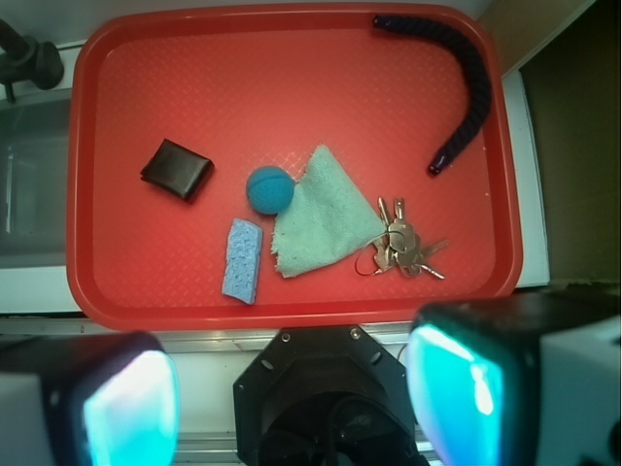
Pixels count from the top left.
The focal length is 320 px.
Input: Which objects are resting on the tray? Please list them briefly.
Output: Dark wallet-like item, ball, sponge, cloth, keys, dark rope-like object
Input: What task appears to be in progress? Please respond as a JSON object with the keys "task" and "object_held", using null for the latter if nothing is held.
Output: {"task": "possibly preparing to pick up or sort items on a tray", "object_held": null}
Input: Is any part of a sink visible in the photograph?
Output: Yes, at the left.
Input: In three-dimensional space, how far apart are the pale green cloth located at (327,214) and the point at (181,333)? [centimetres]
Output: A straight line from the pale green cloth located at (327,214) to the point at (181,333) would be 16.5 cm long.
